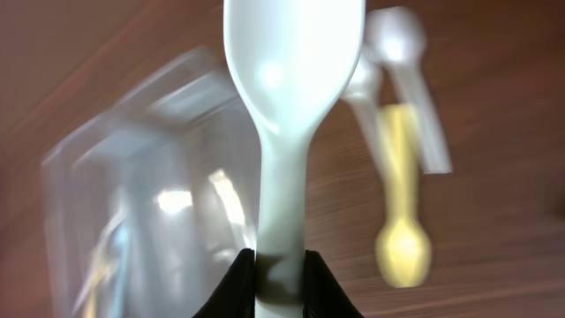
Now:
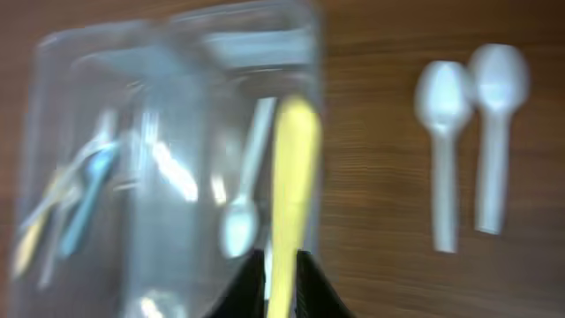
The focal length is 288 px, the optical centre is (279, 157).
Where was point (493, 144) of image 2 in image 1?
[412, 91]
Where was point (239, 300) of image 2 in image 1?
on the gripper
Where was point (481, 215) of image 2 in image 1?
[425, 159]
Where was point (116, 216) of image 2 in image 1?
[144, 275]
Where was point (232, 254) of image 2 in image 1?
hidden
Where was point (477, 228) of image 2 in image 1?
[425, 172]
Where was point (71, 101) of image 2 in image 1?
[92, 193]
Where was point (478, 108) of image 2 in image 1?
[385, 66]
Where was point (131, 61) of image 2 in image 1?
[124, 145]
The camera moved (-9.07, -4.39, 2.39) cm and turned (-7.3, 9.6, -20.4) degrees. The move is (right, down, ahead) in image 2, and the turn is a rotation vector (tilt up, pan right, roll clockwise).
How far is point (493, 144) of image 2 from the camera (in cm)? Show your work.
Same point in image 1: (412, 91)
Lens distortion: small
Without the rotation = (412, 91) rotated by (7.3, -9.6, 20.4) degrees = (381, 99)
Disparity in x = 381 - 493 = -112 px
Pixels from centre = 381 - 279 = 102 px
Depth = (focal length × move right - pixels from centre × move ahead) / disparity = (288 × (-9.07) - 102 × 2.39) / (-112) = (-2612.16 - 243.78) / (-112) = -2855.94 / (-112) = 25.5 cm
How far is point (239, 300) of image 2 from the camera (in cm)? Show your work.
Same point in image 1: it moves with the camera, so can't triangulate
Depth ≈ 6.1 cm
